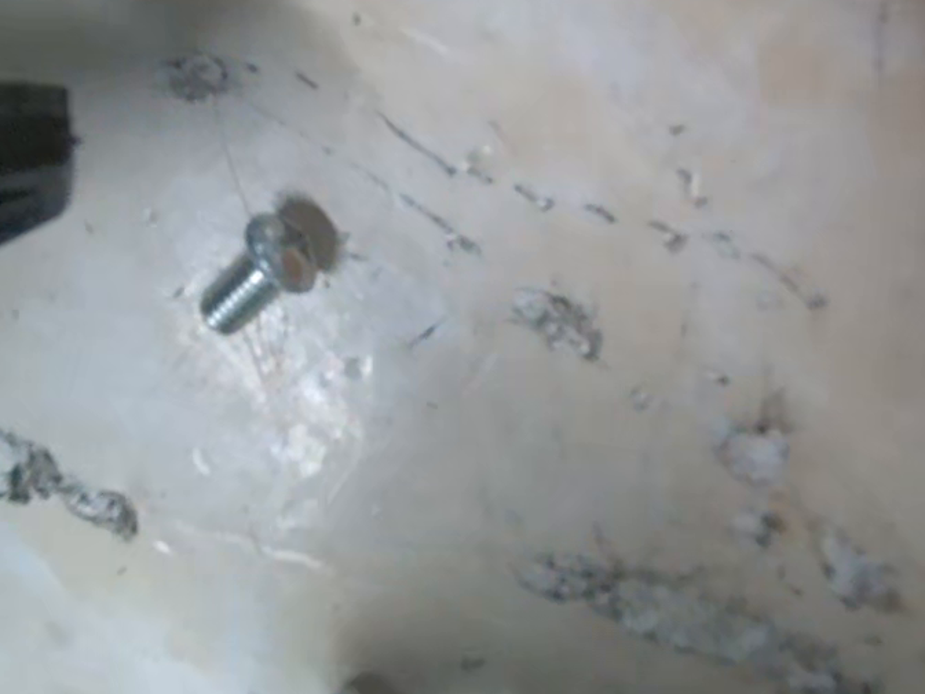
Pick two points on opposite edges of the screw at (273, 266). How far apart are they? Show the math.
True span ≈ 1.4 cm
Edge pixels: (231, 333), (298, 227)
Apparent span = √((298 - 231)² + (333 - 227)²) = 125 px
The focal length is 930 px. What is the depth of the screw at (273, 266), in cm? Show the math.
Distance = focal length · true span / apparent span = 930 · 1.4 / 125 = 10.4 cm
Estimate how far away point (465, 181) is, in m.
0.098
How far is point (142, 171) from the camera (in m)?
0.103
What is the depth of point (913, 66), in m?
0.088
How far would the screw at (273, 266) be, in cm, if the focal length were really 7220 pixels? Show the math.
Distance = focal length · true span / apparent span = 7220 · 1.4 / 125 = 80.9 cm
